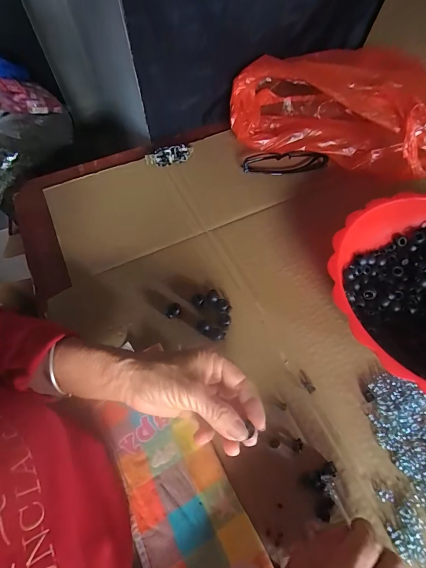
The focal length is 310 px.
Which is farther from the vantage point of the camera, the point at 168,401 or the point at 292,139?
the point at 292,139

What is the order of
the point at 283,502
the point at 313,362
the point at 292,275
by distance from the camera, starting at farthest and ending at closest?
the point at 292,275 > the point at 313,362 > the point at 283,502

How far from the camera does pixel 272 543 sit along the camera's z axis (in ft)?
0.888

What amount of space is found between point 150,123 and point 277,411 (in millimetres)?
495

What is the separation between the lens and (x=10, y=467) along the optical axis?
197 mm

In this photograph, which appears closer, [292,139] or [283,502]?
[283,502]

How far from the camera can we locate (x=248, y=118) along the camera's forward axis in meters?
0.507

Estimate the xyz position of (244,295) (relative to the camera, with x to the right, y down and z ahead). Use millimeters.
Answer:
(39, 14, 392)

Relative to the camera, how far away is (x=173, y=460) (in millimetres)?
300

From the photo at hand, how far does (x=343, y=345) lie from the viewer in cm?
35.6

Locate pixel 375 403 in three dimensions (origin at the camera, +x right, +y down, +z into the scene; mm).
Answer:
(168, 124, 321)

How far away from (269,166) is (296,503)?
435 millimetres

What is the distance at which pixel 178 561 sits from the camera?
0.861ft

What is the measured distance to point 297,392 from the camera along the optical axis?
1.092 feet

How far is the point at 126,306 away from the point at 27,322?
0.109 metres

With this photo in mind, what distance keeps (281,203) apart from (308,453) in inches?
12.94

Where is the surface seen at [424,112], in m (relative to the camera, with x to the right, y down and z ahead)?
(0.260, -0.211, 0.382)

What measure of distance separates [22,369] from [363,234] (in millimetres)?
384

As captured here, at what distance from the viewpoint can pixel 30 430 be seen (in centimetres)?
23.0

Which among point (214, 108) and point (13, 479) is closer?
point (13, 479)

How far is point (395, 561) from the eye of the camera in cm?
22.3

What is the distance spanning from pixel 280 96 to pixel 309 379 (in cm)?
48.5

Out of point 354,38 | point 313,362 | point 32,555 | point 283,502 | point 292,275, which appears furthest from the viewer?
point 354,38
